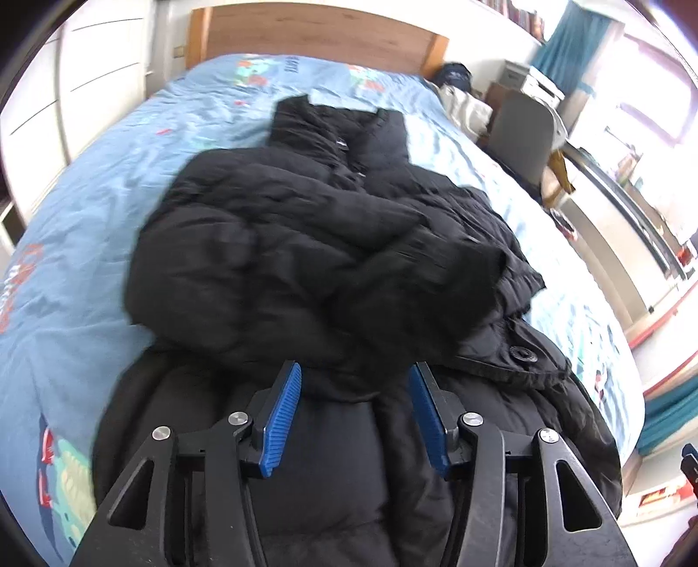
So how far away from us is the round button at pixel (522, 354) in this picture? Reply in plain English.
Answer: The round button at pixel (522, 354) appears at a camera distance of 21.9cm.
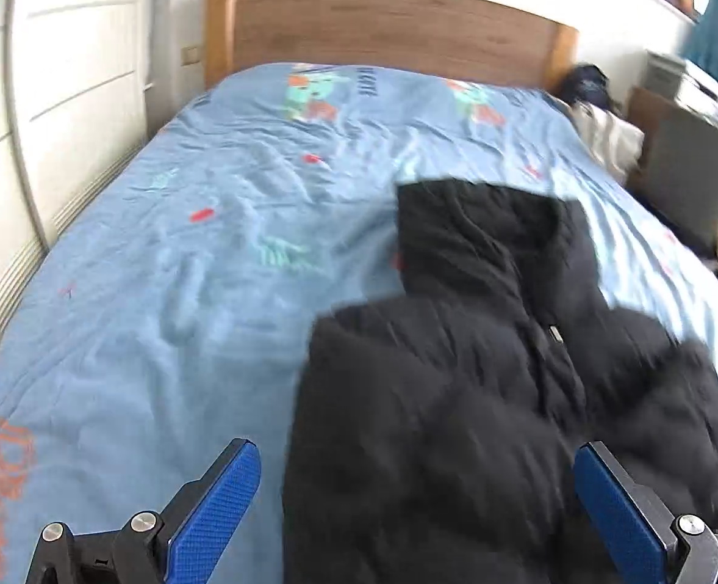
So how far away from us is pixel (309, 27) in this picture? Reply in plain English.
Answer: Pixel (309, 27) appears at a camera distance of 121.8cm.
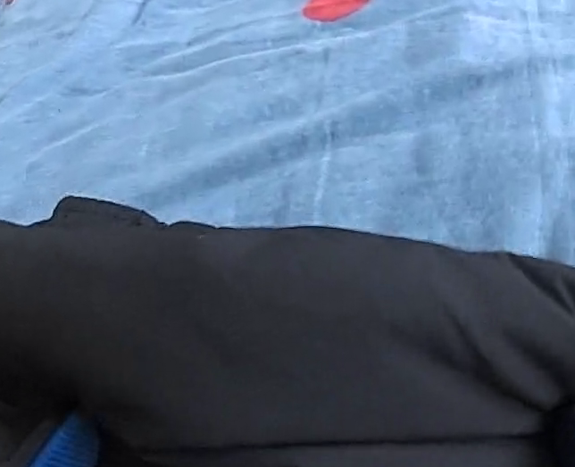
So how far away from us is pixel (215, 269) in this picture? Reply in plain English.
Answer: Pixel (215, 269) appears at a camera distance of 10.9cm.
